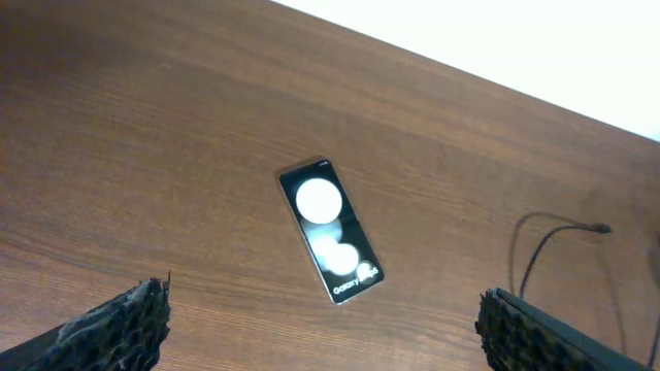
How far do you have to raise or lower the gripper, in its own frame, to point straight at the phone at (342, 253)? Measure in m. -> Move 0.172 m down.
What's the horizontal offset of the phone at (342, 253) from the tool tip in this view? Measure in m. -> It's 0.015 m right.
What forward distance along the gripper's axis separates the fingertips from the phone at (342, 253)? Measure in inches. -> 9.8 in along the approach axis.
